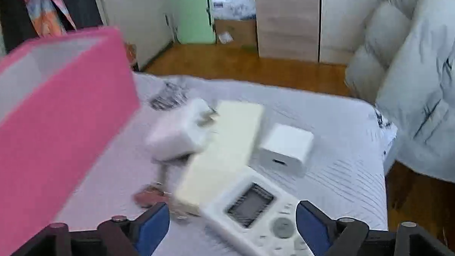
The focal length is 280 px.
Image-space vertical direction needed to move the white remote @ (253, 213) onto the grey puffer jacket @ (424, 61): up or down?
up
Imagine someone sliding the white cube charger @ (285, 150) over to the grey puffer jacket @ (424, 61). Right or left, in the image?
right
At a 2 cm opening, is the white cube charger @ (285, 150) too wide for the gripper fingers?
yes
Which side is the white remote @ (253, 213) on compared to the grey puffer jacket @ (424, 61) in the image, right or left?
left
